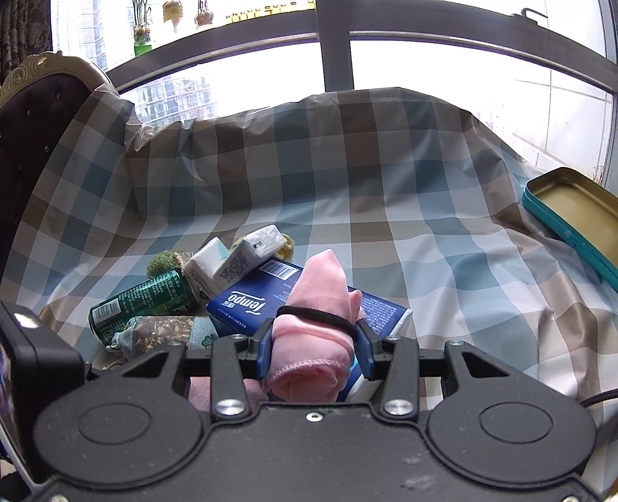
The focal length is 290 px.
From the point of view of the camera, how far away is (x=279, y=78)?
67.3 cm

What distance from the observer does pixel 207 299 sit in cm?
32.6

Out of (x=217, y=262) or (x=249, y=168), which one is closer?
(x=217, y=262)

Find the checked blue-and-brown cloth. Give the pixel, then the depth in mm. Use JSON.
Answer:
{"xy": [386, 193], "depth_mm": 502}

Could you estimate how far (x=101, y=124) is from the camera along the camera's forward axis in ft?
1.50

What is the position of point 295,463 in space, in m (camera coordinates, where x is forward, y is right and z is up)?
(0.041, -0.004, -0.037)

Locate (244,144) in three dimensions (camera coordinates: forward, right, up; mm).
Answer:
(509, -137, 208)

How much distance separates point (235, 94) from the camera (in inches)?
27.46

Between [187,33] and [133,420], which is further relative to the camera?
[187,33]

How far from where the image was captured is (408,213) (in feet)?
1.56

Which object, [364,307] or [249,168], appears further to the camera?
[249,168]

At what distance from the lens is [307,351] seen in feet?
0.35

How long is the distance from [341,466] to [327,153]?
1.696 feet

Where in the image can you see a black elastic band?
[315, 315]

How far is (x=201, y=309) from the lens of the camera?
0.33 metres

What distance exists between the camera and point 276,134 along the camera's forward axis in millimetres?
501

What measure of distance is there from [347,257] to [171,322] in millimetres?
239

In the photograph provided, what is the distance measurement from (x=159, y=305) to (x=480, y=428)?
1.071 ft

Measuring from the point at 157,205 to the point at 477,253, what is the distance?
601 millimetres
